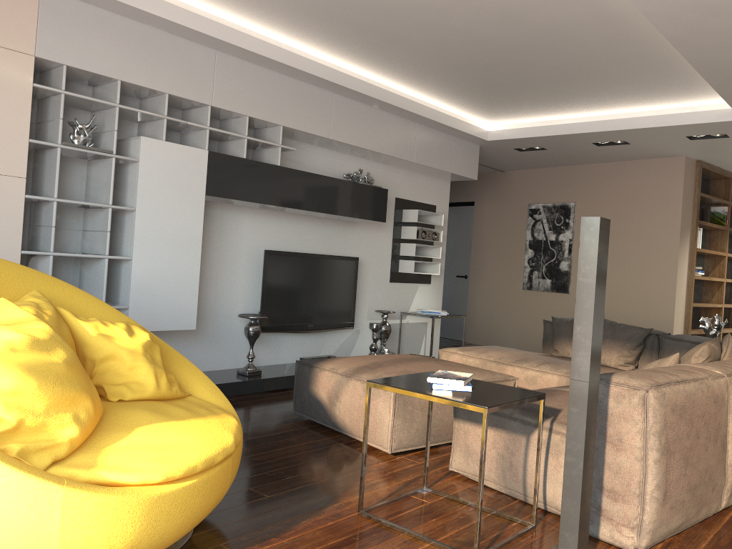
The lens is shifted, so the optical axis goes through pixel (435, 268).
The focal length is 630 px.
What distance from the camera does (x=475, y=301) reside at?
9.20 meters

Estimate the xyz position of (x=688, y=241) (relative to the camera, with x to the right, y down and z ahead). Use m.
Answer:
(2.87, -0.31, 7.13)

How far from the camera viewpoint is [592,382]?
7.30 ft

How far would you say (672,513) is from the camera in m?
2.49

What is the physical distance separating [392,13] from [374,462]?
2797 millimetres

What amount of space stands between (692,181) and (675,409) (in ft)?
17.2

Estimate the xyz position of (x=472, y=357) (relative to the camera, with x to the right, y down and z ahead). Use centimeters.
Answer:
(29, 71, 499)

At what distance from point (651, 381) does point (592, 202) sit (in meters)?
5.59

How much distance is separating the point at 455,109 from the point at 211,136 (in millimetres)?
2594

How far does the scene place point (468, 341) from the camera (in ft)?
30.4

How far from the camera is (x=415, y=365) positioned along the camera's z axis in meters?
3.93

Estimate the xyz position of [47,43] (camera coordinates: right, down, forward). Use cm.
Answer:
(-224, -130, 364)

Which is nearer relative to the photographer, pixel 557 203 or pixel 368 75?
pixel 368 75

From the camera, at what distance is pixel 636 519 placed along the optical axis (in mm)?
2426

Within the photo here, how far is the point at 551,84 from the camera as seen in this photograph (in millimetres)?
5372

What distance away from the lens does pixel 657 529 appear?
2.43 metres

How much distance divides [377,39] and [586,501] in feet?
11.7

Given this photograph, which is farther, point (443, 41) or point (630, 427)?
point (443, 41)

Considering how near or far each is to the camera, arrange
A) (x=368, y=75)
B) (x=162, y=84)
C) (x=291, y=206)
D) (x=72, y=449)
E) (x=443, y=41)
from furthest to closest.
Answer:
(x=368, y=75) → (x=291, y=206) → (x=443, y=41) → (x=162, y=84) → (x=72, y=449)

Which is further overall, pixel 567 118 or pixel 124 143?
pixel 567 118

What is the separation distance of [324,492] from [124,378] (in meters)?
1.00

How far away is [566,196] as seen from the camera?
8.12 meters

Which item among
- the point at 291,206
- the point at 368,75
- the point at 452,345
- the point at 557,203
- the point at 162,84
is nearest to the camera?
the point at 162,84
